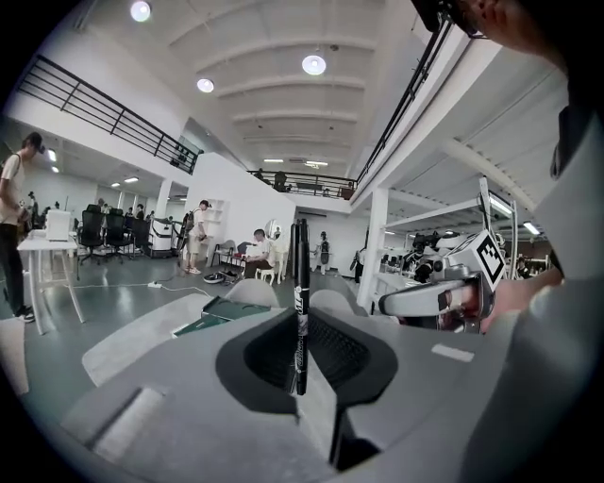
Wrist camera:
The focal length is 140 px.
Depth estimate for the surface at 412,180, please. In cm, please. 234.1 cm
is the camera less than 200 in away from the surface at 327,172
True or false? false
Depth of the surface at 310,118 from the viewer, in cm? 493.1 cm
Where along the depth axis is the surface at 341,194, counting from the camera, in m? 5.342 m
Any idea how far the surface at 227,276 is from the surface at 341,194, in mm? 4773 mm
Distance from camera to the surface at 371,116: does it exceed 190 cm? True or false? true
